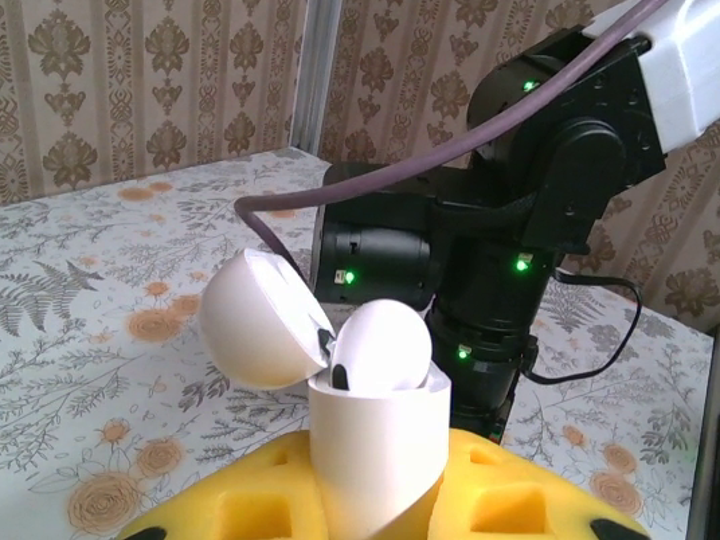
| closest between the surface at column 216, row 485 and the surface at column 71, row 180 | The surface at column 216, row 485. |
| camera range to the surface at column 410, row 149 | 34.6 in. |
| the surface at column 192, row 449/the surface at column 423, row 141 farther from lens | The surface at column 423, row 141. |
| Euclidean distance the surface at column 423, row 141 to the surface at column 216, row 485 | 32.7 in. |
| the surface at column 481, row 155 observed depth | 10.9 in. |
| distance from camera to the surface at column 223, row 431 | 14.8 in. |
